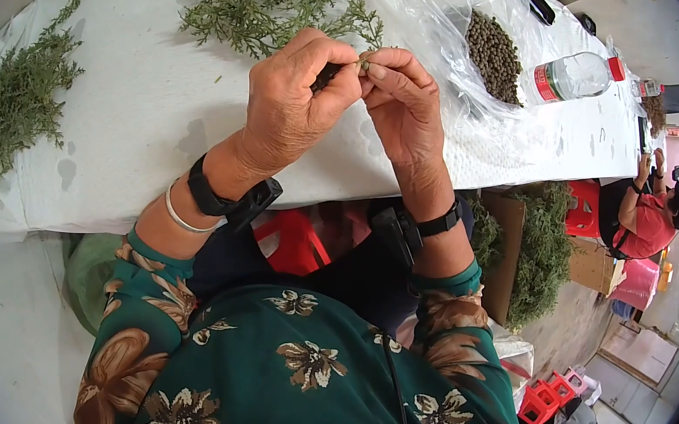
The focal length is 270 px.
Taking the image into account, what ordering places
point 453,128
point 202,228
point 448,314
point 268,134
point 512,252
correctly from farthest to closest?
point 512,252 → point 453,128 → point 448,314 → point 202,228 → point 268,134

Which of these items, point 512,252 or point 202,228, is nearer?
point 202,228

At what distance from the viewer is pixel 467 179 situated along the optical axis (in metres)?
0.36

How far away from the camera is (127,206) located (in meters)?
0.27

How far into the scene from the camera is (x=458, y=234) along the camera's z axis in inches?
11.75

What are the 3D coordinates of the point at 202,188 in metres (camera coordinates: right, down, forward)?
(-0.118, -0.020, 0.210)

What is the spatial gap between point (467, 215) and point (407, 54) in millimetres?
269

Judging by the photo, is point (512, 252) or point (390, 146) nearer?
point (390, 146)

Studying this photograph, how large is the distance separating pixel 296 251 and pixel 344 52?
0.58 m

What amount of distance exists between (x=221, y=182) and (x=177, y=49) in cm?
21.1

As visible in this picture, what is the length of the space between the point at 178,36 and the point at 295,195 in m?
0.26

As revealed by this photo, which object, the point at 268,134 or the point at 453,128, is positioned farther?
the point at 453,128

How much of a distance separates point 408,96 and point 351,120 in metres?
0.12

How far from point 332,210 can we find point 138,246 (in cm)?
83.8

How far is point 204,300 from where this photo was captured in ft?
1.44

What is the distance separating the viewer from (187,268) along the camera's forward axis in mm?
285

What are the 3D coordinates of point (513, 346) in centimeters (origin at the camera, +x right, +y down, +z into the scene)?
(51.2, 39.0, 58.3)

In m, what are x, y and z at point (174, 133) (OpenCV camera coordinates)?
(-0.196, -0.094, 0.265)

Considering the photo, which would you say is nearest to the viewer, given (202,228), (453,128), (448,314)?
(202,228)

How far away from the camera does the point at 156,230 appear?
23.0 centimetres

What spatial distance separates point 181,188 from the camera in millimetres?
221

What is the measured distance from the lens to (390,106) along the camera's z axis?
0.24 meters

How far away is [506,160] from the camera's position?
36.6cm
